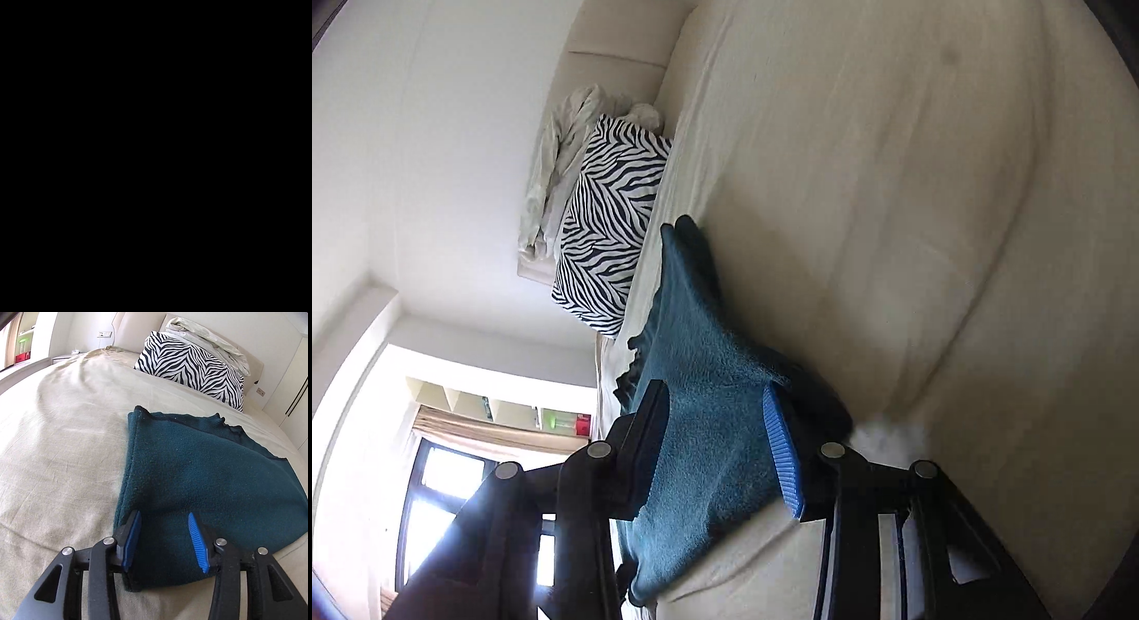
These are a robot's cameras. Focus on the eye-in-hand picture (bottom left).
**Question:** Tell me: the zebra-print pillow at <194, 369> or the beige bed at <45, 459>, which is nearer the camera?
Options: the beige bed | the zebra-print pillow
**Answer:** the beige bed

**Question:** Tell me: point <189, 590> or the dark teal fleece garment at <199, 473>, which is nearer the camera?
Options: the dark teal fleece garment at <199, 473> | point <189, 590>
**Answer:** point <189, 590>

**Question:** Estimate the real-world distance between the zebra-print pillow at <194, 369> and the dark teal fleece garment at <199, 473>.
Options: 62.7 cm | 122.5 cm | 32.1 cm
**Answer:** 62.7 cm

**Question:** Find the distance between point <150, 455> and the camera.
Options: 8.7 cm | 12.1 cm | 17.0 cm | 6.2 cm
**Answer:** 17.0 cm

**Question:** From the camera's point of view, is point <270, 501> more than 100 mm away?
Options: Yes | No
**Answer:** Yes

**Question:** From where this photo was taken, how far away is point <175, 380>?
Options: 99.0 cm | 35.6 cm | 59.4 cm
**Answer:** 59.4 cm

